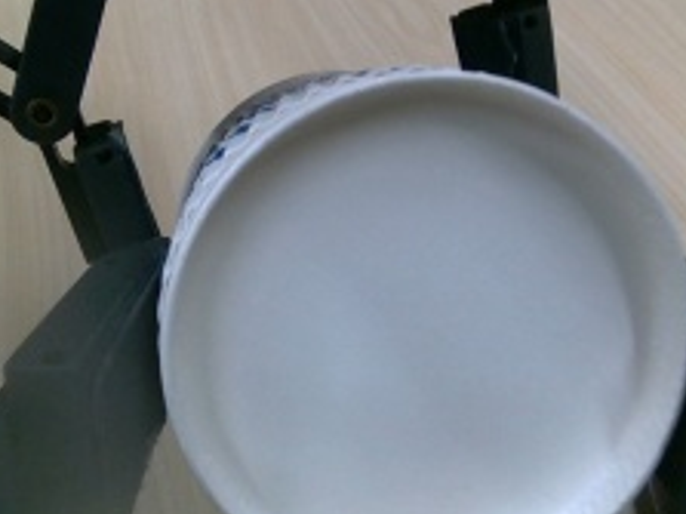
Question: Looking at this photo, what's the depth of the cup at (426, 337), in centimetres?
Answer: 7.5

Question: Looking at this photo, what's the depth of the spot at (318, 32), in centimetres?
Answer: 34.9

Question: Looking at this photo, what's the depth of the spot at (456, 420), in centimetres?
Answer: 7.7

Question: Looking at this photo, what's the depth of the spot at (515, 90), in centimetres?
Answer: 6.9

Question: Looking at this photo, what's the depth of the spot at (112, 213), in centimetres?
Answer: 11.3

Question: Looking at this photo, what's the depth of the spot at (426, 229), in centimetres?
Answer: 7.4

Question: Please report the distance between the lens and the spot at (161, 404). Give it in centimetres.
Answer: 8.3

